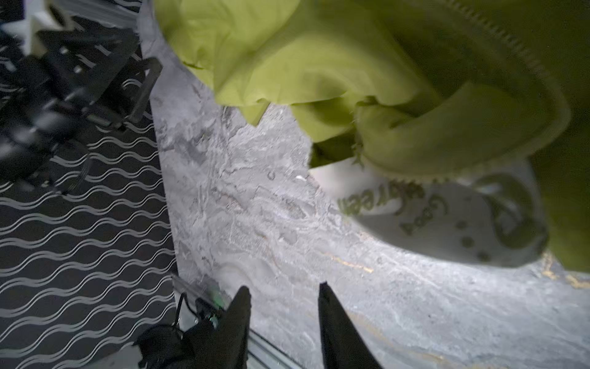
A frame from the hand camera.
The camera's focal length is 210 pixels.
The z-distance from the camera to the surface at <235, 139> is 32 cm.
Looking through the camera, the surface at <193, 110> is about 41 cm away.
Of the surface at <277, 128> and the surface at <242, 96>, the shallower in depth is the surface at <242, 96>.
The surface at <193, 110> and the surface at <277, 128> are 24 cm apart.
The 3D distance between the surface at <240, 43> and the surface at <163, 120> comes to 44 cm.
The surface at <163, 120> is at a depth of 53 cm.
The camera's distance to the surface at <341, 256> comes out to 22 cm.
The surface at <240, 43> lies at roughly 19 cm from the camera.
